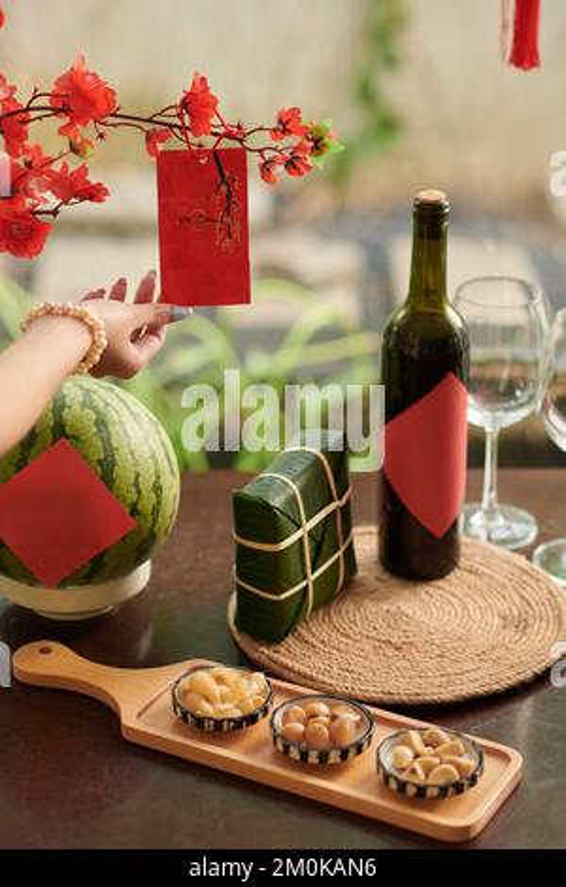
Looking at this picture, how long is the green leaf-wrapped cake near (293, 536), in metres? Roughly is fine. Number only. 0.17
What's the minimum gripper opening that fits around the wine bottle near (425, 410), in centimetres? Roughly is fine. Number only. 6
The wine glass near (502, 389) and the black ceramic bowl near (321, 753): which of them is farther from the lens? wine glass
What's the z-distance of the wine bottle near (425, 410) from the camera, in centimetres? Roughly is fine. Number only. 168
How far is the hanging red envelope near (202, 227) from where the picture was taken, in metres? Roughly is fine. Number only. 1.57
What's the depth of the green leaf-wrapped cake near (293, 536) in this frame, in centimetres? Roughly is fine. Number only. 163
